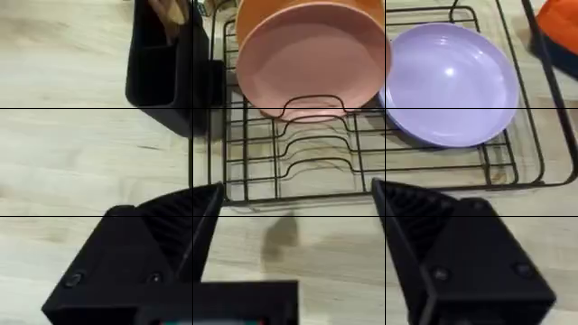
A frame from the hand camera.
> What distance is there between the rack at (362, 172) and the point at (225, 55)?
About 25.5 cm.
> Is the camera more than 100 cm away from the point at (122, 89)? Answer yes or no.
No.
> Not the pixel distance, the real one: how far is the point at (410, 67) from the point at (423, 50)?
About 3.1 cm.
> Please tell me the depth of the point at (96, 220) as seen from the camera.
About 42.3 cm.
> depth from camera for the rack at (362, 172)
About 43.0 cm.
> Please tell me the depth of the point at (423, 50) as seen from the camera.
About 44.8 cm.
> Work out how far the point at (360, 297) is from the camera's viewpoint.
About 39.1 cm.
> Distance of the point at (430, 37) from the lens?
About 44.5 cm.
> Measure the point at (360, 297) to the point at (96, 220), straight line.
About 34.4 cm.
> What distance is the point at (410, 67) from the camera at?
About 44.5 cm.
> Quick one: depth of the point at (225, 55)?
About 47.5 cm.
